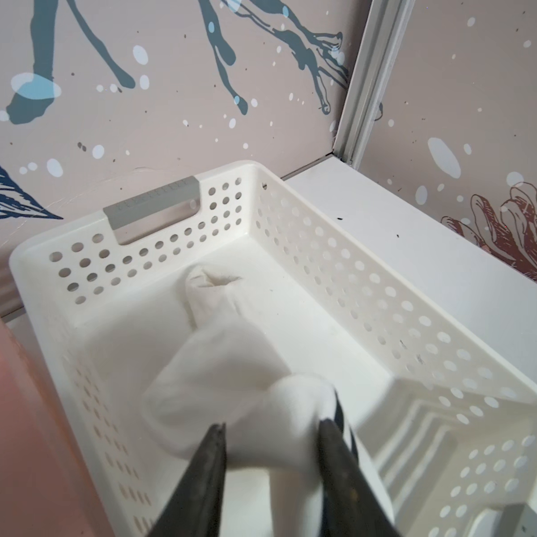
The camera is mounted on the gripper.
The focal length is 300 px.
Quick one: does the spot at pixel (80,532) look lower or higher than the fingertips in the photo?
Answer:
lower
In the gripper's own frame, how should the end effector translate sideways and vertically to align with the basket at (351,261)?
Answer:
right: 2.7 in, down: 0.9 in
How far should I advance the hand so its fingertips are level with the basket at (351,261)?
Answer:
6.2 in
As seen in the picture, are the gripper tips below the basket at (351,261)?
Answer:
yes
